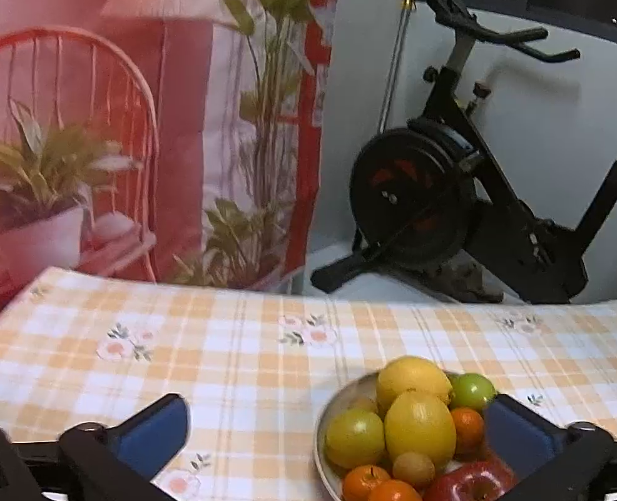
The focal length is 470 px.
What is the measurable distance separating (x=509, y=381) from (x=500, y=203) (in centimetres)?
94.2

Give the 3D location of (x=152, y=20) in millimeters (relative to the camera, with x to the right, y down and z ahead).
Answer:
(-228, -337, 595)

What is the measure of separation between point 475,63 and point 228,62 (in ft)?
3.529

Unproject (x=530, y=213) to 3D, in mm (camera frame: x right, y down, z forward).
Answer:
(561, -102, 1091)

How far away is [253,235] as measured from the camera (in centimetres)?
99.4

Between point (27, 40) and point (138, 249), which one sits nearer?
point (27, 40)

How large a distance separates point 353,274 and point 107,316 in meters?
1.192

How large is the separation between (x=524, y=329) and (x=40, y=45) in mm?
698

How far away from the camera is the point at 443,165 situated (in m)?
1.343

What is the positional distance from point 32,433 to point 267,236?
76.0 centimetres

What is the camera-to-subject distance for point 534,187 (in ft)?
4.745

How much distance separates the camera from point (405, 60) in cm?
166.9

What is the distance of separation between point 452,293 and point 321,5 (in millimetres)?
1021

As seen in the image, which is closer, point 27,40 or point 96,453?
point 96,453

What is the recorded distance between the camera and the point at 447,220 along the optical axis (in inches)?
55.52

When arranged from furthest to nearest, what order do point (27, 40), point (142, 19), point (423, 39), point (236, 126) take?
1. point (423, 39)
2. point (236, 126)
3. point (142, 19)
4. point (27, 40)

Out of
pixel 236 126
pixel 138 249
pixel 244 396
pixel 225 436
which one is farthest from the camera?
pixel 236 126

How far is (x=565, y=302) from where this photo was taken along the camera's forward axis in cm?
121.2

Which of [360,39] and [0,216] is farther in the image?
[360,39]

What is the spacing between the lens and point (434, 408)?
0.318m

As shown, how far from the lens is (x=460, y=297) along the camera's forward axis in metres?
1.511

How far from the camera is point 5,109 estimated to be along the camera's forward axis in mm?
456

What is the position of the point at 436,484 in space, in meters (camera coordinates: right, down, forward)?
(0.082, 0.151, 0.268)
